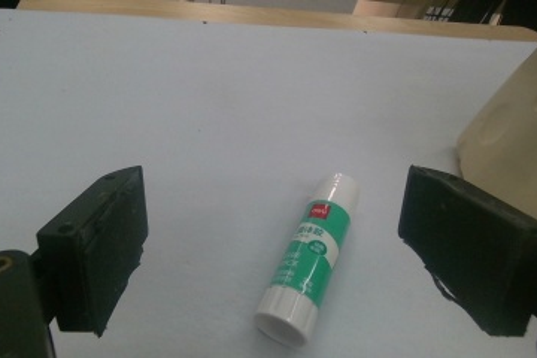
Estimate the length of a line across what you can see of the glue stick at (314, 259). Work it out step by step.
True size ≈ 2.3 cm
Opposite edges: (288, 248), (333, 267)
Size in the image = √((333 - 288)² + (267 - 248)²) = 49 px
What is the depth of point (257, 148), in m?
0.231
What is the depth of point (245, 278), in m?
0.165
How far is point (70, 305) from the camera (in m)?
0.067
